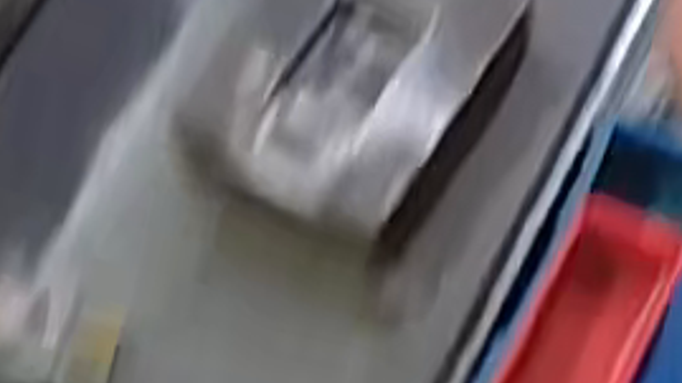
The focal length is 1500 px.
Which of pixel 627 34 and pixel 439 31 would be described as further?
pixel 627 34

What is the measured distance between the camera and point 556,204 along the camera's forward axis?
0.41m

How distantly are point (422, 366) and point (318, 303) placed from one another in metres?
0.03

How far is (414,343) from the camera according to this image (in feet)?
1.30

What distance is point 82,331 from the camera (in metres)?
0.39

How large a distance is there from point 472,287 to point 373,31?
0.07 metres

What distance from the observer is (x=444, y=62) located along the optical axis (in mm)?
388

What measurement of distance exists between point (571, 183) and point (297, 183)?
7.6 centimetres

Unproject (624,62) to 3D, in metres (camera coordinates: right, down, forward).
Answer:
(0.080, -0.037, 0.428)

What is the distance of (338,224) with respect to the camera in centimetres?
39.0

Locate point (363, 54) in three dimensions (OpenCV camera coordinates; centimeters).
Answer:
(0.6, -3.7, 40.5)

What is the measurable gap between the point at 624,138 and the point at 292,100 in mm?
91

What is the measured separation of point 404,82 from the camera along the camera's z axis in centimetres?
38.4

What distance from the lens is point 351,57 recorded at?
0.41m

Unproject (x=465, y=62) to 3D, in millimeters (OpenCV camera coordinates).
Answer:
(32, -33, 390)

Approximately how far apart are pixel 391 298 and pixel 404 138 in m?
0.04

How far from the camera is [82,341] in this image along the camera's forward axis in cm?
38.4

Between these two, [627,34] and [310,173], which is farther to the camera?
[627,34]

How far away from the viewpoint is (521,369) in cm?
39.3

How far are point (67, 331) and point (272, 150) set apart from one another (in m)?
0.07
